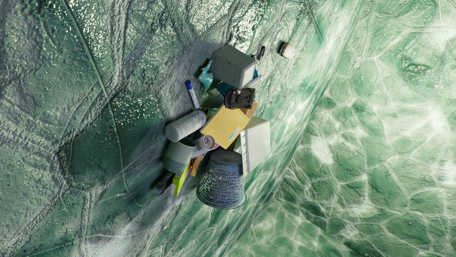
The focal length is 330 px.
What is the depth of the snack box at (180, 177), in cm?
115.5
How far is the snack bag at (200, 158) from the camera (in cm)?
119.8
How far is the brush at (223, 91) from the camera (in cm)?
111.5
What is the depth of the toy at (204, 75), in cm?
99.6
